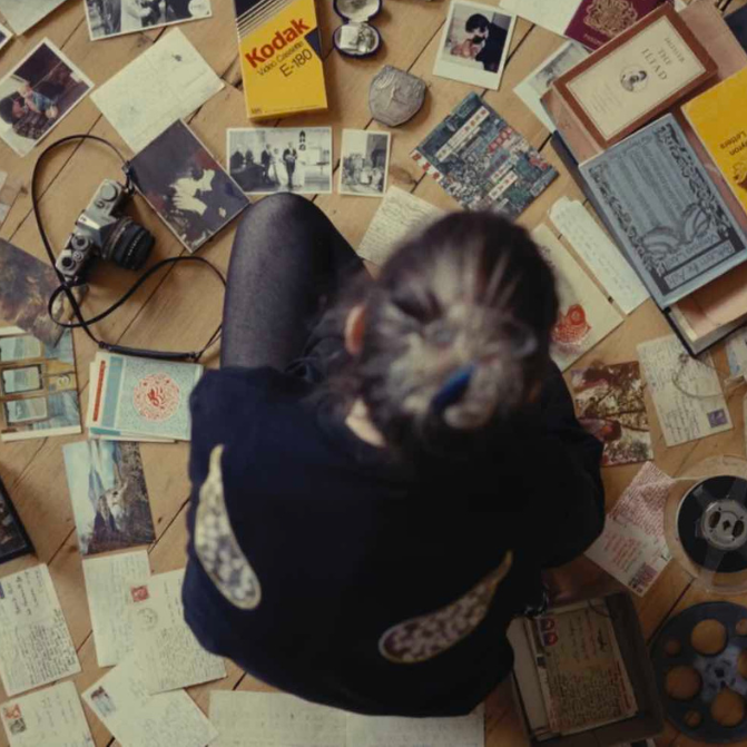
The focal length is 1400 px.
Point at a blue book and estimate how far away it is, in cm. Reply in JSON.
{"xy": [665, 210], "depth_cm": 165.6}
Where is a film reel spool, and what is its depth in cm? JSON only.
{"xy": [730, 524], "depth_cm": 171.0}
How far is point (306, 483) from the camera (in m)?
1.229
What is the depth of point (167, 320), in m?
1.786
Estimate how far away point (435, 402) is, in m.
1.134
